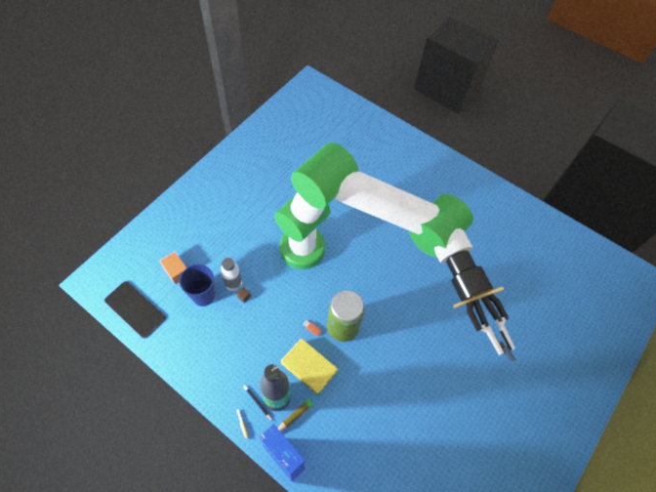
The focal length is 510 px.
i need the depth for the box at x=173, y=266
about 126.4cm

Which is at less depth: the sponge at x=309, y=366 or the spot at x=448, y=227?
the spot at x=448, y=227

Which is closer: the phone at x=135, y=309, the spot at x=282, y=460?
the spot at x=282, y=460

How far would I have to move to get from the phone at x=135, y=309 to the sponge at x=309, y=366 in a straight line?
about 45.2cm

How far from the camera would you say the jar at x=345, y=315 is?
about 111.2cm

What's the camera's distance to the spot at x=300, y=409?
about 114.0cm

Which of the two, the spot at x=110, y=293 or the spot at x=333, y=189, is further from the camera?
the spot at x=110, y=293

the depth at the spot at x=290, y=421?
about 112.8cm

